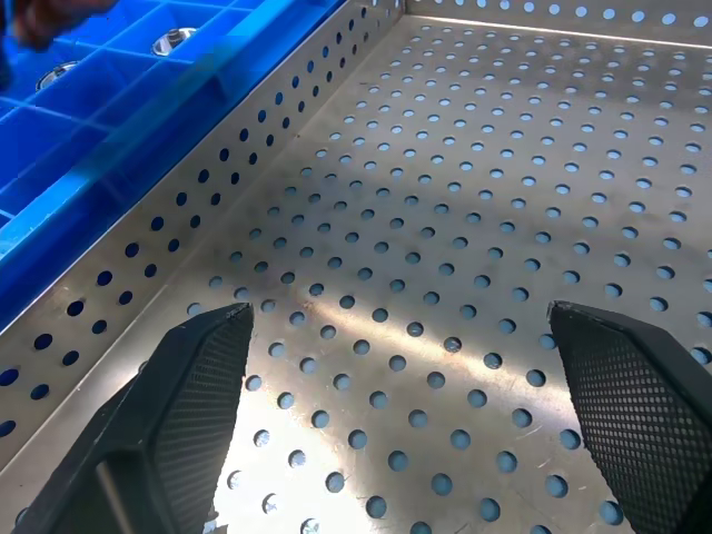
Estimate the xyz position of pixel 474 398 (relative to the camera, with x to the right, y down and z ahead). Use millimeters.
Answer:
(54, 58, 191)

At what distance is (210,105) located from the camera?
0.234 meters

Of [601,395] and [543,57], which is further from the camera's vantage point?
[543,57]

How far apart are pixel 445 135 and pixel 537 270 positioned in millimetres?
116

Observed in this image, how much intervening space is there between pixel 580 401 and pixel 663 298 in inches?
5.87

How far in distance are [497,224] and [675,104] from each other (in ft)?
0.501

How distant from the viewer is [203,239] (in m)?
0.260

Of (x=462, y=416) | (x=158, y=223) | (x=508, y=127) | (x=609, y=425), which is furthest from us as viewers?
(x=508, y=127)

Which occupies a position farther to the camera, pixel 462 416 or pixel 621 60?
pixel 621 60

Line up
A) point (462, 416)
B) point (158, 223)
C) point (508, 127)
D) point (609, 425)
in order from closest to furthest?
1. point (609, 425)
2. point (462, 416)
3. point (158, 223)
4. point (508, 127)

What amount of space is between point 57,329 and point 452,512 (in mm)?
184

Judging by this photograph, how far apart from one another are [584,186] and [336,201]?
5.60 inches

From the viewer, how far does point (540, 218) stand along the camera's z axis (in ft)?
0.778

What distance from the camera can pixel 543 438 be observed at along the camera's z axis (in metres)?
0.174

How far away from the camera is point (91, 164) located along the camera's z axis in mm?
196

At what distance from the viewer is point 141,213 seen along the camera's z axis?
0.216m

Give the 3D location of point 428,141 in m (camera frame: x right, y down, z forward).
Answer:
(0.052, -0.080, 0.286)

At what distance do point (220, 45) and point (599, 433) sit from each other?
0.829ft

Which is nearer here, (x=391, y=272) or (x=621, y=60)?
(x=391, y=272)

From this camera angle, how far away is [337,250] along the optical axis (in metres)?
0.248

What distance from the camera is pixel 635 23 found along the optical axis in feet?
1.029

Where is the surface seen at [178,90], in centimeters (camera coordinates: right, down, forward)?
(-8.6, -8.8, 22.1)

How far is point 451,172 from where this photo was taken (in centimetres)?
26.7
